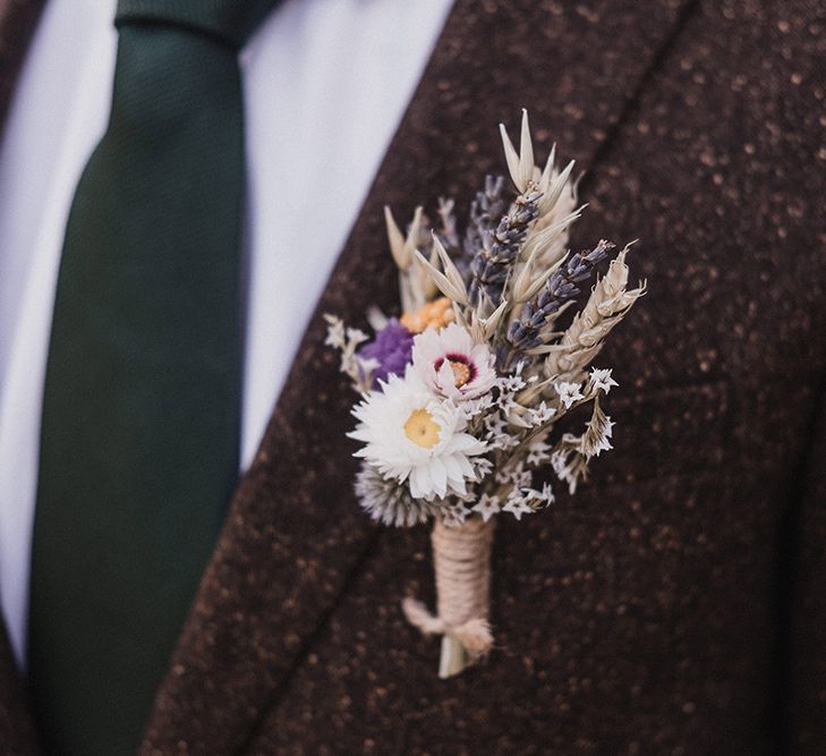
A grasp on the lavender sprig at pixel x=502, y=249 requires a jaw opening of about 10 millimeters.
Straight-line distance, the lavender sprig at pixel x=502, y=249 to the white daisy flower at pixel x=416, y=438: 51 millimeters.
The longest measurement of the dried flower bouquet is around 143 millimeters.
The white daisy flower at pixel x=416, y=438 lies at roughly 305 millimeters from the camera.
